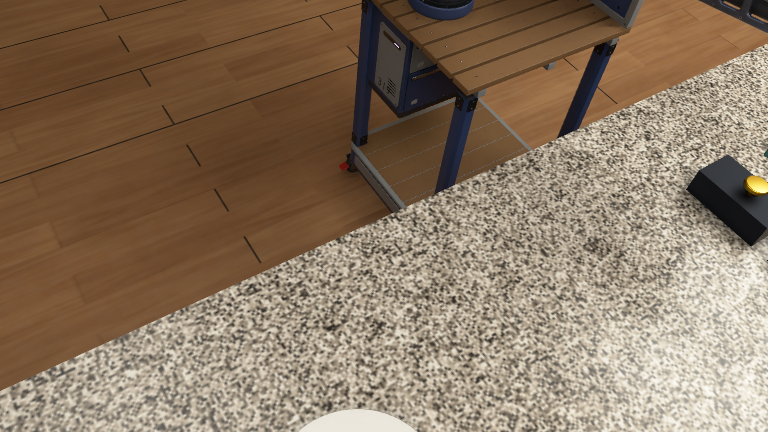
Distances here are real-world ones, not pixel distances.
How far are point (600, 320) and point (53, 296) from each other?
176.4 cm

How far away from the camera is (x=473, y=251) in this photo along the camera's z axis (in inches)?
52.13

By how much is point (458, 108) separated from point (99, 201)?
1415 millimetres

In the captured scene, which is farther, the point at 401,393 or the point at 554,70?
the point at 554,70

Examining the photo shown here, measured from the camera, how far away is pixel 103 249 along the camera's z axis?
2.32m

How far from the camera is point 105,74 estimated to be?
2868mm

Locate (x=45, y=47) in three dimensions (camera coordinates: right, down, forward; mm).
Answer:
(-1494, -744, 2940)

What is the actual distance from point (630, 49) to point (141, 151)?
7.773 ft

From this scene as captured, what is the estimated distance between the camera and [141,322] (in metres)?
2.16

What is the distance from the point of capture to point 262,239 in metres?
2.41

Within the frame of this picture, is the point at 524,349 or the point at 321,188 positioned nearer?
the point at 524,349

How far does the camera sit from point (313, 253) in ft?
4.22

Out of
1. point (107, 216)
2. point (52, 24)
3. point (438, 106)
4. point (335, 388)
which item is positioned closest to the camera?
point (335, 388)

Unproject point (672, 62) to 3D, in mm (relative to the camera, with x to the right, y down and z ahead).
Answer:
(1427, -759, 3293)

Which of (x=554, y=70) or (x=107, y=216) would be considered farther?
(x=554, y=70)

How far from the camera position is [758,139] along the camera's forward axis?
161.2 centimetres

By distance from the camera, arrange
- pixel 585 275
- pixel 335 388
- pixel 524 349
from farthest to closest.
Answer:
pixel 585 275 > pixel 524 349 > pixel 335 388

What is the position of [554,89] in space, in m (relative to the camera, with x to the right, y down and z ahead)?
(0.789, -0.585, 3.081)

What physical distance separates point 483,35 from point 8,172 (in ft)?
5.98

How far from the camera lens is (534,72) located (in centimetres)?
314.5

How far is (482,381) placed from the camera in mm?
1152

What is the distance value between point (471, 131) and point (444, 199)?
1277 mm

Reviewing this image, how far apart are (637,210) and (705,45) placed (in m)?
2.42
